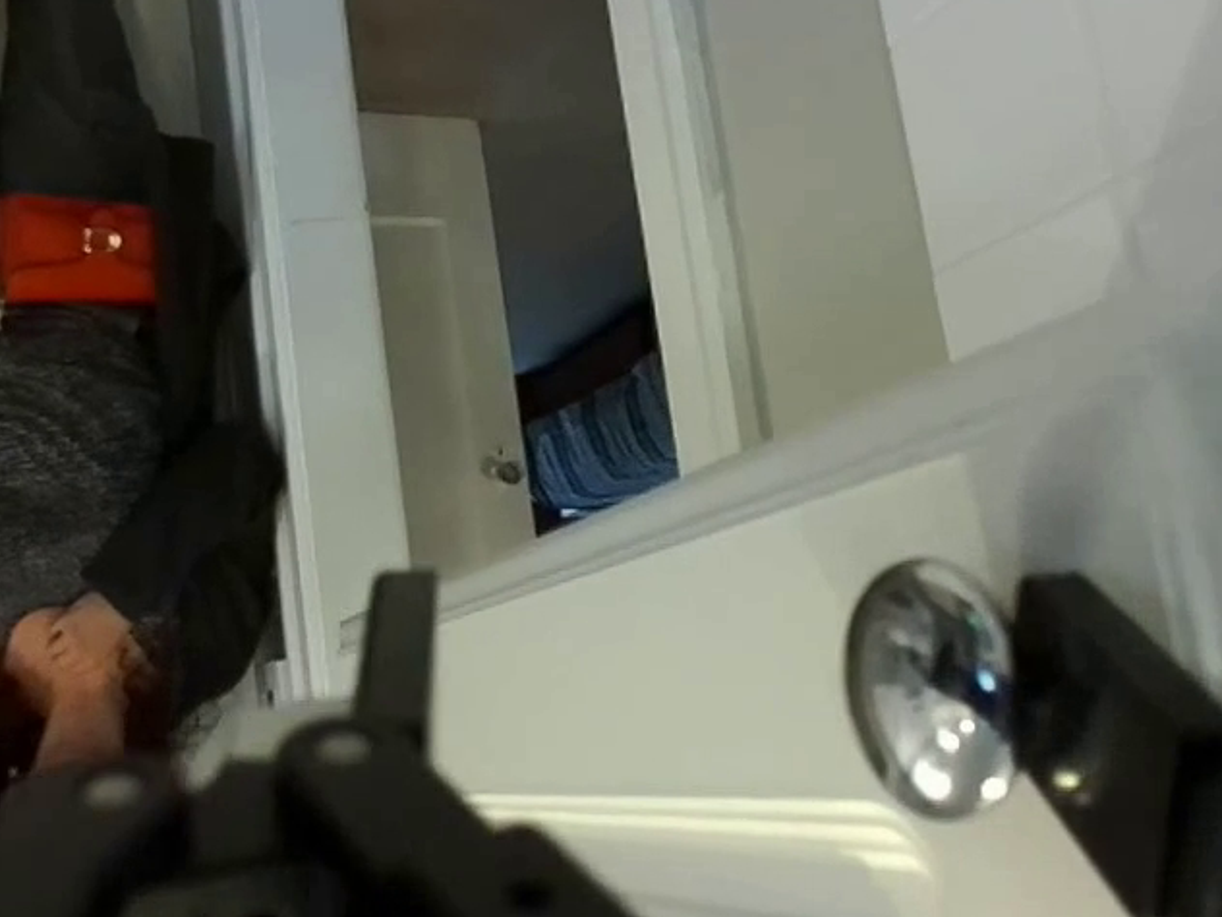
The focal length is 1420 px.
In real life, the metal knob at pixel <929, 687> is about 32 mm long.
